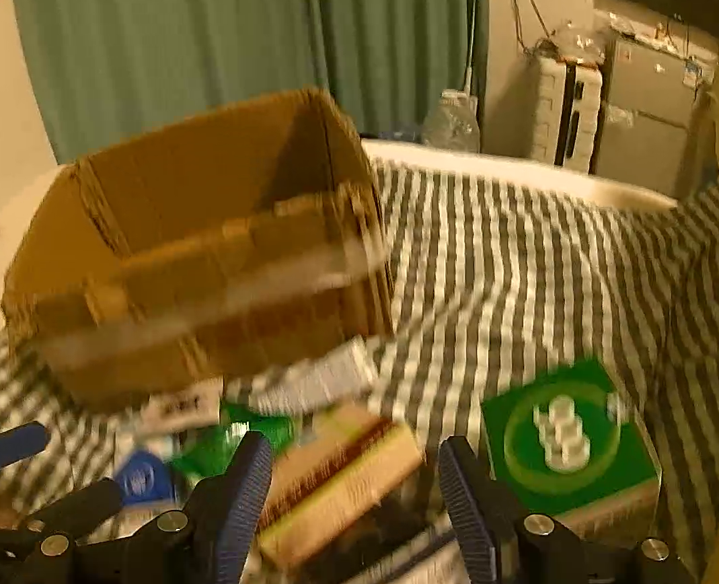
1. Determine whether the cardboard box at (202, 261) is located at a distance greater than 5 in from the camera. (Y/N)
Y
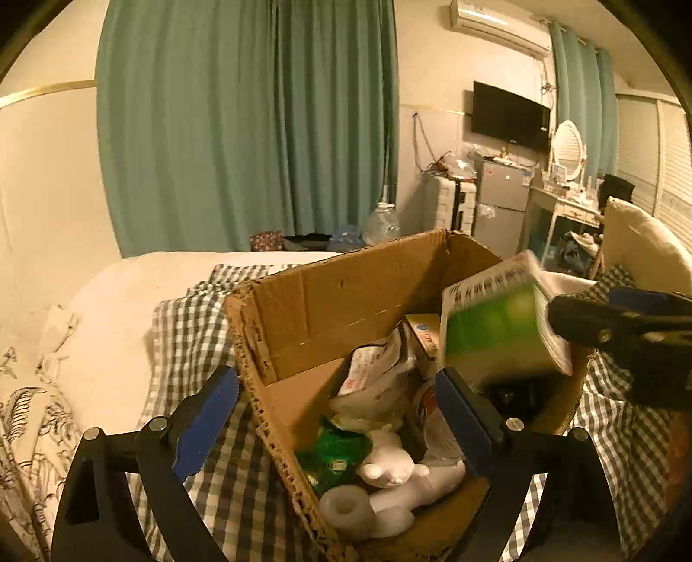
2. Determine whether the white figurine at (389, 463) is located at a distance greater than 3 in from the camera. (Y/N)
Y
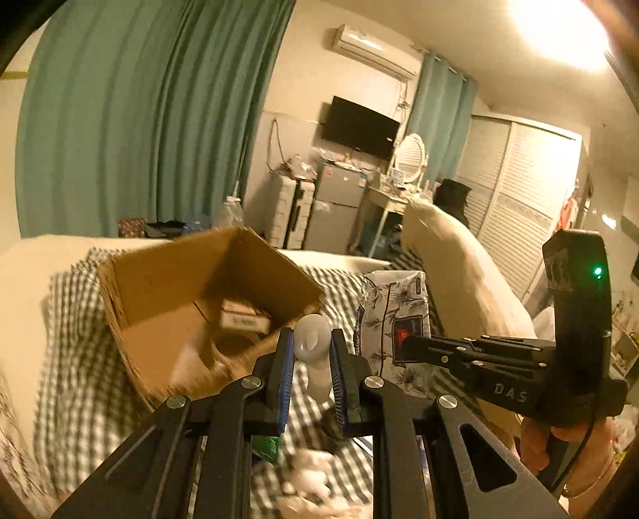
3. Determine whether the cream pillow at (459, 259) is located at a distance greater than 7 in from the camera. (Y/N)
Y
